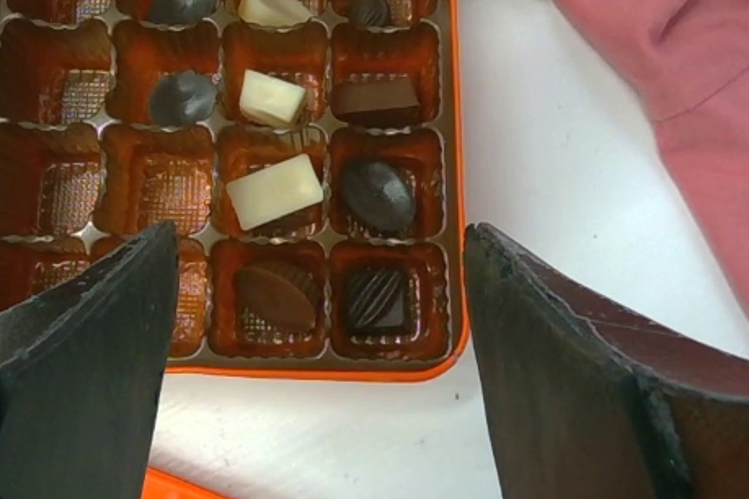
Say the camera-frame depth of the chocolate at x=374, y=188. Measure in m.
0.284 m
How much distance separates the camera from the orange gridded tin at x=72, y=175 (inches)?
11.5 in
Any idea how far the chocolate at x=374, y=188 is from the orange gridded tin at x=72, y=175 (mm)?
124 mm
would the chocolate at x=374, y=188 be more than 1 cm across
yes
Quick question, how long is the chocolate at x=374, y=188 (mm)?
35 mm
